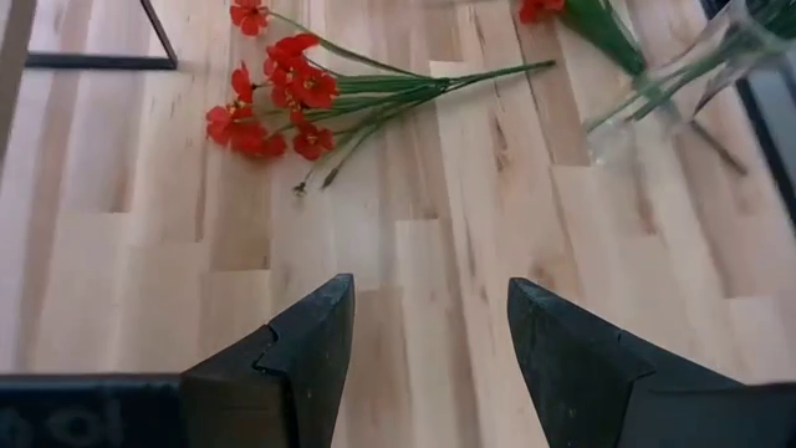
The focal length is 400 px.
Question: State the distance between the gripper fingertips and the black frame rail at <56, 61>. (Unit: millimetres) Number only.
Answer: 344

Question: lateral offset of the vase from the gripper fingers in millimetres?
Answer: right: 186

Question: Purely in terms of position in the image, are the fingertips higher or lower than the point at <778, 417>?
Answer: higher

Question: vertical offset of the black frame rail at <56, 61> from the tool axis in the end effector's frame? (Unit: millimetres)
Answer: up: 70

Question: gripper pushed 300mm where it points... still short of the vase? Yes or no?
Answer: no

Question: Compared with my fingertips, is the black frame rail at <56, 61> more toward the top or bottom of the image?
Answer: top

